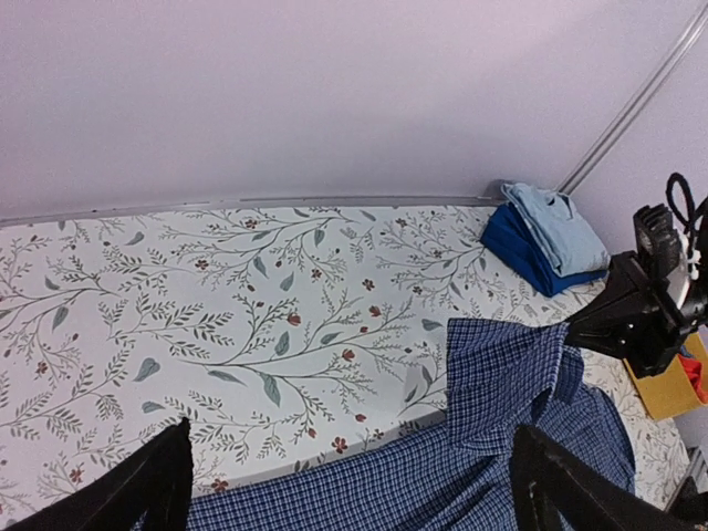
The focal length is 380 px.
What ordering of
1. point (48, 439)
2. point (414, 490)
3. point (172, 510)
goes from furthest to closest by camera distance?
1. point (414, 490)
2. point (48, 439)
3. point (172, 510)

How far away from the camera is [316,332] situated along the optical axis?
16.72 inches

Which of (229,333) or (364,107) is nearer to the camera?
(229,333)

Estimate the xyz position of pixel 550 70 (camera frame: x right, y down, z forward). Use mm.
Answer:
(325, -310, 502)

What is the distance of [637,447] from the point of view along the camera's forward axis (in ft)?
1.575

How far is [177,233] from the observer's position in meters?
0.434

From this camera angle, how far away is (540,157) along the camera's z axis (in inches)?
27.84

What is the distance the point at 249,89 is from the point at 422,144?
28.4cm

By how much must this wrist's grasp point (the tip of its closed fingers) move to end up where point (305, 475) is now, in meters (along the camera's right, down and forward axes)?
(-0.042, 0.147, 0.215)

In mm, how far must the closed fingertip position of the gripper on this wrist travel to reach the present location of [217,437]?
283

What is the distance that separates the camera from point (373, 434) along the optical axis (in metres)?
0.373

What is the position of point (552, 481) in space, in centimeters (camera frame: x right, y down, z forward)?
(4.7, 5.1, 6.9)

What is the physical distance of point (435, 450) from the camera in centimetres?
35.9

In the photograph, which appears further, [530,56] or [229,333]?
[530,56]

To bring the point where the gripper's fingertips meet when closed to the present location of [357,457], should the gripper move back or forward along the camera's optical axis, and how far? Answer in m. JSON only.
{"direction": "forward", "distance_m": 0.241}

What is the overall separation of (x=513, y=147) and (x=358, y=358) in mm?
494

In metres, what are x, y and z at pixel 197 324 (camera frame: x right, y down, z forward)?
(-0.164, 0.069, 0.378)

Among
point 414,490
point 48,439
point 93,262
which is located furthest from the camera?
point 93,262

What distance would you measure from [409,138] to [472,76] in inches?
5.22

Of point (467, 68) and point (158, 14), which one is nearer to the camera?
point (158, 14)

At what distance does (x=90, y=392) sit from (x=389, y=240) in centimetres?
43.8

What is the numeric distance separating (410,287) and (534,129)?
15.63 inches

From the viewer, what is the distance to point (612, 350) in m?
0.264

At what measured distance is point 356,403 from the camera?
1.275ft

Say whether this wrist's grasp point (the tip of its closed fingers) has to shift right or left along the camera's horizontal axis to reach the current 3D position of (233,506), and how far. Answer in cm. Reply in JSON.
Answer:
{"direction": "left", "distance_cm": 10.2}

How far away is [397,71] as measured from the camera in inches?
16.89

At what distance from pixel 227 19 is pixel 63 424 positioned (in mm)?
421
